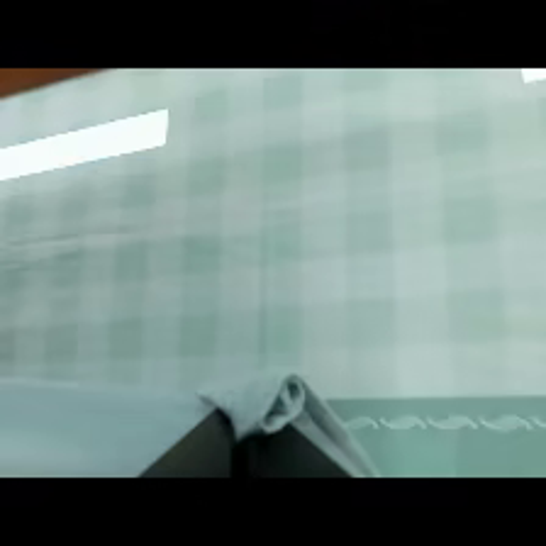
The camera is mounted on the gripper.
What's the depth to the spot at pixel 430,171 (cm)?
46.5 cm
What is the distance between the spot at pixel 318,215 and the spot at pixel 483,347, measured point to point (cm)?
17.6 cm
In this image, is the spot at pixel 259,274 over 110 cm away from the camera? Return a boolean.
false
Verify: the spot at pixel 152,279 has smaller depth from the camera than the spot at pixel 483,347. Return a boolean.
false
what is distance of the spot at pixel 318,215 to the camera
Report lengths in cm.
49.5 cm
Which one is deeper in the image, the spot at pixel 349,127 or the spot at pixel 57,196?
the spot at pixel 57,196
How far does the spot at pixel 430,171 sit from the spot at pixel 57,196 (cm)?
38.9 cm
